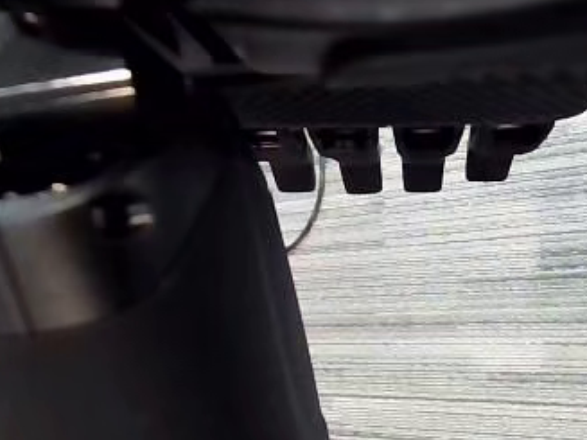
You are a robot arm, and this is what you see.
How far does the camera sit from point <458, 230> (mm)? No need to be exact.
roughly 592 millimeters

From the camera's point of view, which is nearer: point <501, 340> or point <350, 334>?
point <501, 340>

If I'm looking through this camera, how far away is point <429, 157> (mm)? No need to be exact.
roughly 106 millimeters

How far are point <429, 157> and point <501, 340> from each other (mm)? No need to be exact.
roughly 504 millimeters

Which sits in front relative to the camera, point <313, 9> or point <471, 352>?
point <313, 9>

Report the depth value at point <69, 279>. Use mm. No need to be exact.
roughly 49 millimeters

